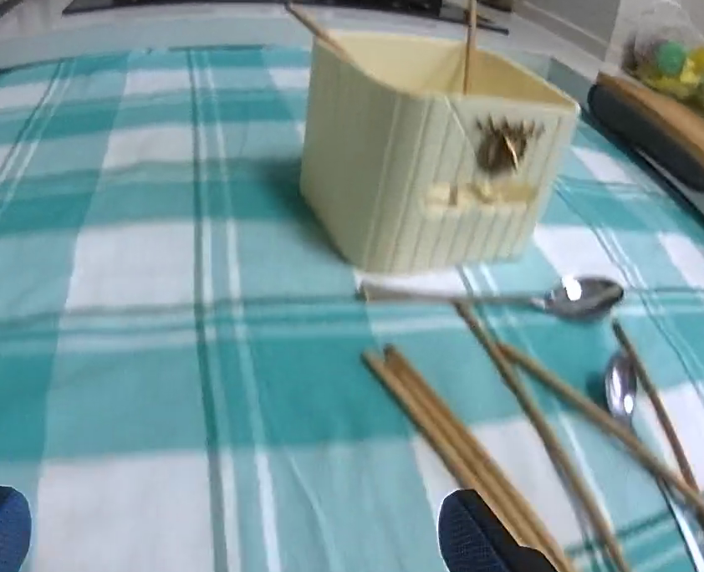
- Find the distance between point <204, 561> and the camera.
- 175 mm
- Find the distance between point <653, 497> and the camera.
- 240 mm
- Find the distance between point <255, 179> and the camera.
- 392 mm
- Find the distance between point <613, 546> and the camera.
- 210 mm
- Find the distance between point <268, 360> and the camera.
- 260 mm
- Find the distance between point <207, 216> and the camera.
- 344 mm
